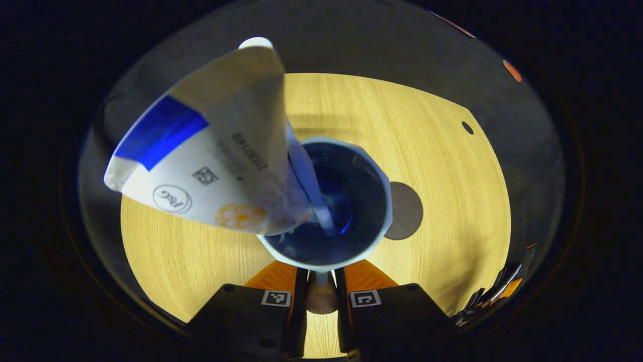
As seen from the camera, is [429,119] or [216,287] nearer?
[216,287]

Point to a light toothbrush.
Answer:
(309, 176)

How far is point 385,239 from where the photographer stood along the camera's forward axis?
27.6 cm

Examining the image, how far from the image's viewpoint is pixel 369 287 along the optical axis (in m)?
0.071

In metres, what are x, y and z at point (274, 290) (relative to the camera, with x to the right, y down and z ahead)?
(-0.026, 0.065, 0.067)

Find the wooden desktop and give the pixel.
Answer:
(451, 176)

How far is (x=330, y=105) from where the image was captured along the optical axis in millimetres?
353

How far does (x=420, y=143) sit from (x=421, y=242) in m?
0.273

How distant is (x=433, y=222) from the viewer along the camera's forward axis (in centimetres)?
28.9

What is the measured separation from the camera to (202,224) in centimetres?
26.6

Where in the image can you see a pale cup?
[385, 201]

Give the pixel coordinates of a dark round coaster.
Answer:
(404, 211)

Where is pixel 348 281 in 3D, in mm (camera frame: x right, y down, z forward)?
(16, 66, 79)

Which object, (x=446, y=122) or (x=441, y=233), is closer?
(x=441, y=233)

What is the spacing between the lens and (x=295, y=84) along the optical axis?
0.375m

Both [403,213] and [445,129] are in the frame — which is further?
[445,129]

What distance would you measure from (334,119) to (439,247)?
417mm

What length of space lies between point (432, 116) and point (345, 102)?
29.7 cm

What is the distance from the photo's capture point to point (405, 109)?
1.229 feet

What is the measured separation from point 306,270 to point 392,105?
473 millimetres

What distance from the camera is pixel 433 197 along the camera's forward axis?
30.5cm
